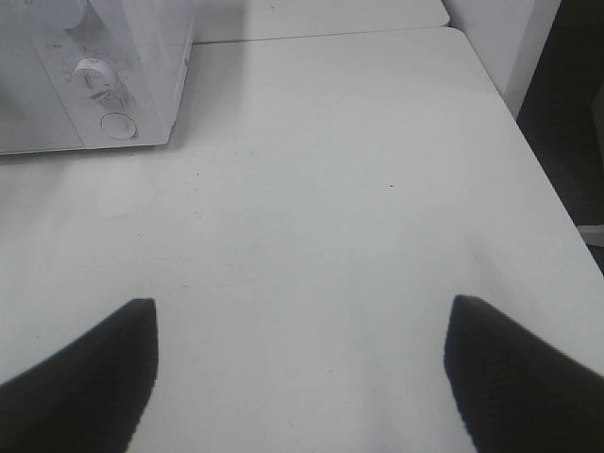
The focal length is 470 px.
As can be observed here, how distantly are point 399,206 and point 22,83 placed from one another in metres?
0.39

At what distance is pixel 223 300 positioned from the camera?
1.349ft

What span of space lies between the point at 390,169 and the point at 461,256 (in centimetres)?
12.7

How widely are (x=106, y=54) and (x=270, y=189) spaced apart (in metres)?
0.20

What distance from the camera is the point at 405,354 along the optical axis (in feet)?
1.22

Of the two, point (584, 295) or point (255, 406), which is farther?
point (584, 295)

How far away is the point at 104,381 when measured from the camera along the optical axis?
8.9 centimetres

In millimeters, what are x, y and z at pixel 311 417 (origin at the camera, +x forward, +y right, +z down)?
(345, 7, 152)

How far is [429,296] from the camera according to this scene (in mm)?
406

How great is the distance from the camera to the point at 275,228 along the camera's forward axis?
463mm

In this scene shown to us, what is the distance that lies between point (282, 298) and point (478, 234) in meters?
0.20

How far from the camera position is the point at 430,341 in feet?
1.25

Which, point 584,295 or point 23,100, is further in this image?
point 23,100

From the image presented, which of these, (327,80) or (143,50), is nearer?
(143,50)

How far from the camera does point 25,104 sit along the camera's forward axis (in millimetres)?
480

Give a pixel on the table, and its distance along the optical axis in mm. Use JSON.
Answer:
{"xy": [311, 142], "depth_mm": 546}

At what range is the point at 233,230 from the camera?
46.3 centimetres

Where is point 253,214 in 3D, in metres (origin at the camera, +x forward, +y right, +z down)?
(0.475, -0.049, 0.007)
